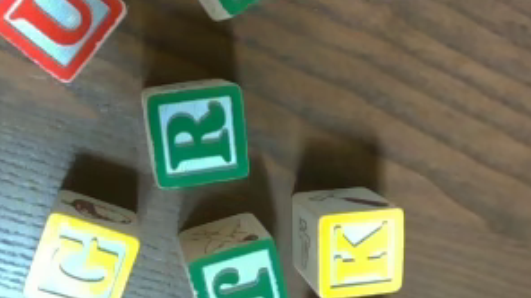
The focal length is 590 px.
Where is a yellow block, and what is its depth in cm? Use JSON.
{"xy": [359, 236], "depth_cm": 19.5}
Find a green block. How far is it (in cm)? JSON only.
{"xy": [196, 112], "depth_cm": 18.0}
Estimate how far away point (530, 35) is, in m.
0.223
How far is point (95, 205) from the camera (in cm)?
20.0
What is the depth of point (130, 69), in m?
0.205
